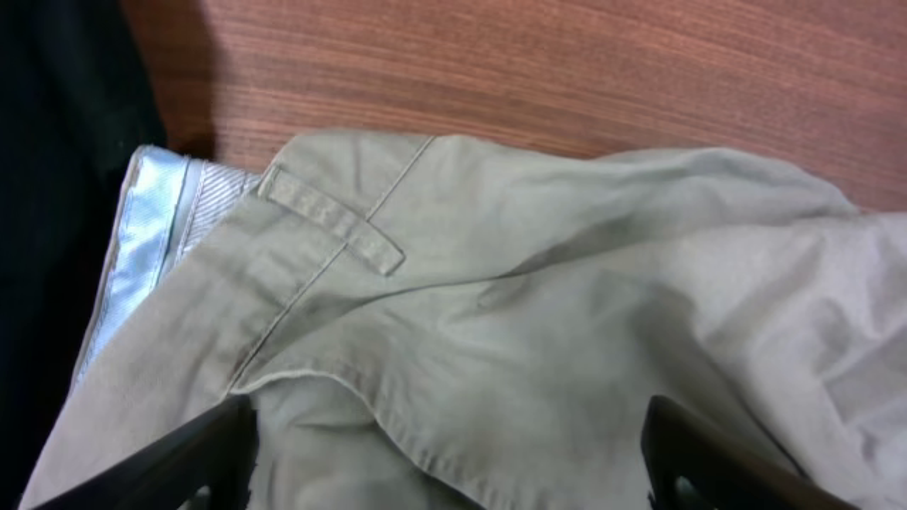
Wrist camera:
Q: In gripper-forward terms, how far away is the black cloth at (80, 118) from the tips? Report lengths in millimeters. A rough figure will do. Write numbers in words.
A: Seventy-two millimetres.
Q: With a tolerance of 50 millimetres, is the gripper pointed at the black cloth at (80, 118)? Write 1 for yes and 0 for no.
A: 0
